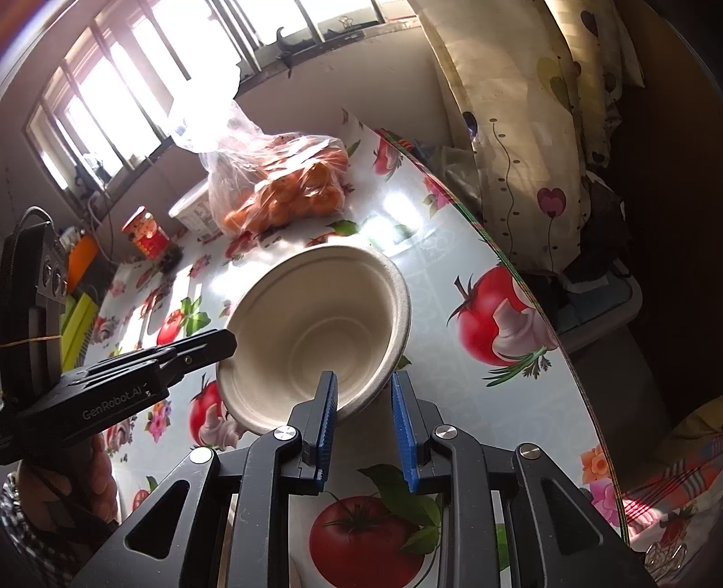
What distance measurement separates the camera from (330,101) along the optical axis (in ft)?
1.514

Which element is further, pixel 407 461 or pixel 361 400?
pixel 361 400

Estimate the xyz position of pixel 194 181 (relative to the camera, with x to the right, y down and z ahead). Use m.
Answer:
(-0.416, -0.316, 0.555)

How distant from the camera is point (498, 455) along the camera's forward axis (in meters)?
0.067

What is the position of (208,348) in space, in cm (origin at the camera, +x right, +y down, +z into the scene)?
(-9.8, 2.6, 15.9)

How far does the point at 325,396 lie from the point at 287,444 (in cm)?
3.0

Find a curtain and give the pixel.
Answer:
(511, 136)

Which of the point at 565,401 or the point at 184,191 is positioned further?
the point at 184,191

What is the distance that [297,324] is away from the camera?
0.205 m

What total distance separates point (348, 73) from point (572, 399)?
63.1 centimetres

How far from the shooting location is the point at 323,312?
203 millimetres

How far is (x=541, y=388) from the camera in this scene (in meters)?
0.150

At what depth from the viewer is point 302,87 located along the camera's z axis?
433mm

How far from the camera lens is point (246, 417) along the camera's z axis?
5.68 inches

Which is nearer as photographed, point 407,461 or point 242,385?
point 407,461

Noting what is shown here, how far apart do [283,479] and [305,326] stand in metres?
0.147

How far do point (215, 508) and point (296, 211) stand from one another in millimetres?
372

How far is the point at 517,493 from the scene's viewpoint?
0.055 meters
